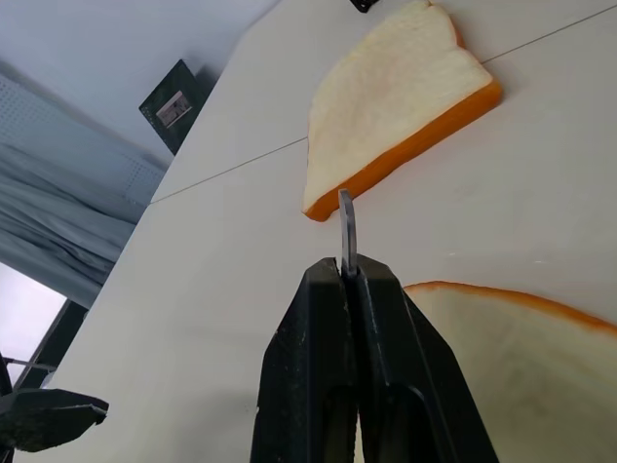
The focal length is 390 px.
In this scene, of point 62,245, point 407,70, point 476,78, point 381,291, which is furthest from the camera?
point 62,245

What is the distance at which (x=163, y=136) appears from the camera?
103.5cm

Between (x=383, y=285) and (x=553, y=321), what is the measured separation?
0.181ft

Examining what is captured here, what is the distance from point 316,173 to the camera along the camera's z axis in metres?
0.23

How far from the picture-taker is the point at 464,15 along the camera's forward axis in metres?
0.22

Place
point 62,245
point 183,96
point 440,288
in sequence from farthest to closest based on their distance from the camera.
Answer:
point 62,245 > point 183,96 > point 440,288

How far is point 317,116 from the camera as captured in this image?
0.26 meters

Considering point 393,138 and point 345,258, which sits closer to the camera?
point 345,258

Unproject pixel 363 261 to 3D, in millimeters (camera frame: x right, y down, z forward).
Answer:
(12, 7, 87)

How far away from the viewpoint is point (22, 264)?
40.82 inches

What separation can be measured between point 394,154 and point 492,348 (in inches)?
4.28

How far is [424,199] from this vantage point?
0.564ft

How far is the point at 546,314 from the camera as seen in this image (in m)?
0.10

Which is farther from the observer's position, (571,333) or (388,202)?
(388,202)

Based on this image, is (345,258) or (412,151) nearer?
(345,258)

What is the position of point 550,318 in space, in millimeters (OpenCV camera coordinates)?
(63, 23, 100)

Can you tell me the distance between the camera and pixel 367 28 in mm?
309

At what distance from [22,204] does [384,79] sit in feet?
3.87

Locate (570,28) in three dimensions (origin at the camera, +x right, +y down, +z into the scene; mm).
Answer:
(109, -85, 160)

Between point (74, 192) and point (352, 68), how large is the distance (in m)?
1.16

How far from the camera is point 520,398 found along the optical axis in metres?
0.10

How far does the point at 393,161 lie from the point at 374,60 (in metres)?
0.09

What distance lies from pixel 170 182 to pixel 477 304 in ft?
1.68
